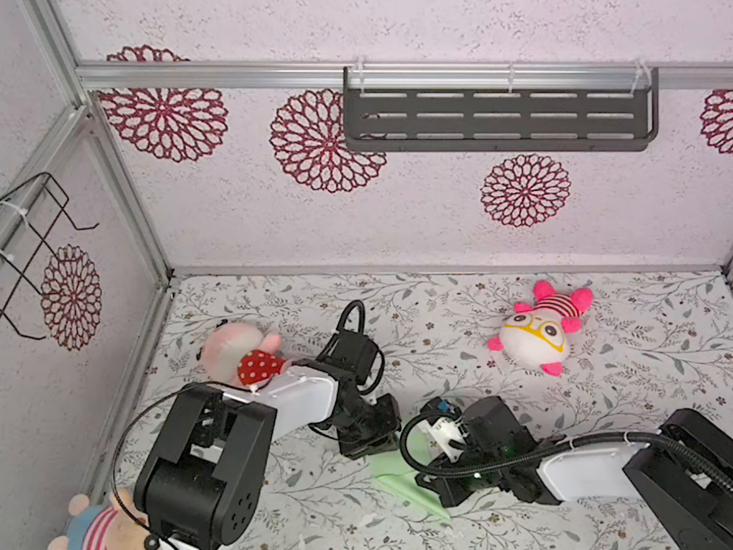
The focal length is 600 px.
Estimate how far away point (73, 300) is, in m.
0.979
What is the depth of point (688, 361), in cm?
109.9
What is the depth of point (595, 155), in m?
1.088
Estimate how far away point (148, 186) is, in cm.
112.1
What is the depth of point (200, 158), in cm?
108.1
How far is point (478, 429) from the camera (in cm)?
79.2
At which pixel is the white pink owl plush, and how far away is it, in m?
(536, 336), 1.030 m
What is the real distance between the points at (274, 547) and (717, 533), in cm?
61.8
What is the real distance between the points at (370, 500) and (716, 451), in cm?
53.6
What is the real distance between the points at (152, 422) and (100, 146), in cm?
47.2
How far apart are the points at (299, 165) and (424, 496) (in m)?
0.624
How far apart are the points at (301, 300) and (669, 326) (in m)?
0.715
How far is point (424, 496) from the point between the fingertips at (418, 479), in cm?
3.4
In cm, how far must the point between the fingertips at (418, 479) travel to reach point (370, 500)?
8.0
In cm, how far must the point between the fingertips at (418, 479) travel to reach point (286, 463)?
21.3
